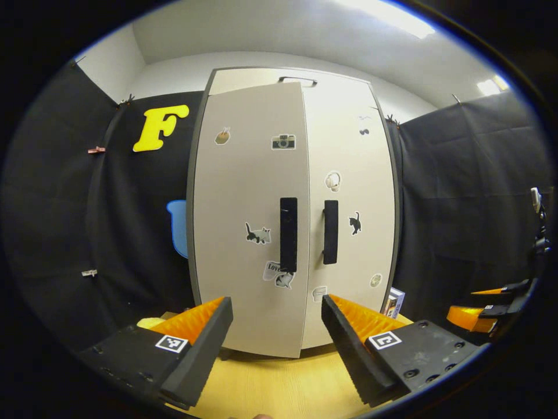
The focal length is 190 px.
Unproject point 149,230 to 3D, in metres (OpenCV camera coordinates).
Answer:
(-0.584, 0.107, 0.689)

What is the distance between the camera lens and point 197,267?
14.61 inches

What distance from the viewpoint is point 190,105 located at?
0.771 metres

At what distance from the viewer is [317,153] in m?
0.398

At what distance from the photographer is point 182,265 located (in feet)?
2.347

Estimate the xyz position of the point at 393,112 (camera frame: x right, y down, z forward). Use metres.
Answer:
(0.813, -0.786, 0.958)

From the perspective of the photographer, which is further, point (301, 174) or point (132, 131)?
point (132, 131)

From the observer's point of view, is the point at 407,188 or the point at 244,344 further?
the point at 407,188

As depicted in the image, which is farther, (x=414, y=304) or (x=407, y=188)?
(x=407, y=188)

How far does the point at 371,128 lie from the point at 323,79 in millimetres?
241

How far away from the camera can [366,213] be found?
409 millimetres

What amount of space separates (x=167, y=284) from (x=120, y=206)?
0.480m

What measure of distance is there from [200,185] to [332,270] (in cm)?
36.2

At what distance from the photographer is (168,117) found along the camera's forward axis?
739mm

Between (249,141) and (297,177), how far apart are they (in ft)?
0.436

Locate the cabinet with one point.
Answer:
(292, 215)

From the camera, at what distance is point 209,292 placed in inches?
14.40

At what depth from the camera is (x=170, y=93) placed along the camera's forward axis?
74.0 centimetres
